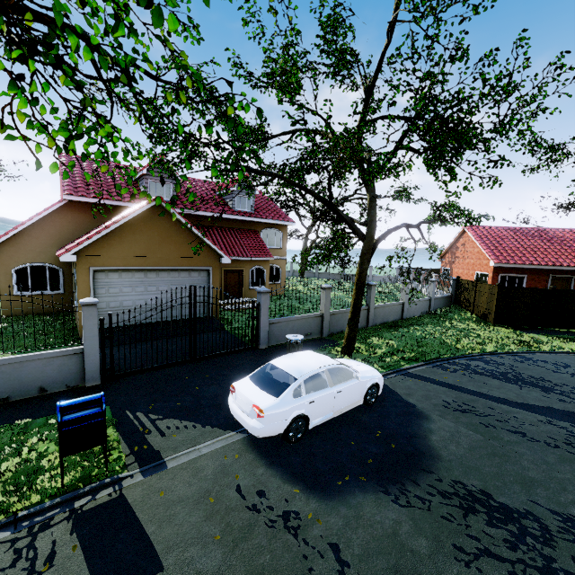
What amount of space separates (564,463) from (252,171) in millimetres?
12277

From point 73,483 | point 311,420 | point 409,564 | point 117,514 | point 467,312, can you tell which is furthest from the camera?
point 467,312

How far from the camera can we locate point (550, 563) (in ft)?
13.3

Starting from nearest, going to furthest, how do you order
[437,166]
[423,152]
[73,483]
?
[73,483], [437,166], [423,152]

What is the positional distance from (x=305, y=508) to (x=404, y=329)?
12791mm

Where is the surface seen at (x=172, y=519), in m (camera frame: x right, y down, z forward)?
(-1.77, 3.59, 4.45)

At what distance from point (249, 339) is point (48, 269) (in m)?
11.8

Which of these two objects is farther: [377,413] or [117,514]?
[377,413]

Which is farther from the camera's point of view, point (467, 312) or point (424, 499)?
point (467, 312)

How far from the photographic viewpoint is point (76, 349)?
8.00 metres

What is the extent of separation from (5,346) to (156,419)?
8337mm

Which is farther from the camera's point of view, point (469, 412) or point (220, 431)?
point (469, 412)

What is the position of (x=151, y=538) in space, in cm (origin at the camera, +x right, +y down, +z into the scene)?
(-197, 363, 415)

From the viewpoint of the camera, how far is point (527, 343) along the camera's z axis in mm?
14398

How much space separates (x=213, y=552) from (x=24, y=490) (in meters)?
3.49

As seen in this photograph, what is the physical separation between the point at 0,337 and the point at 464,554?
15.9 meters

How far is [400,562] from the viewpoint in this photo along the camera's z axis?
3.96 m

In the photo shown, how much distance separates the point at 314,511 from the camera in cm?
469

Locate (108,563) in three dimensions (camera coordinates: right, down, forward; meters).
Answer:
(-2.37, 3.65, 3.80)

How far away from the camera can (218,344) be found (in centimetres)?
1202

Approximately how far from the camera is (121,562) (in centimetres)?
382

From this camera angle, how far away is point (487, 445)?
6547mm

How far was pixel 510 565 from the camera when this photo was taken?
399 cm
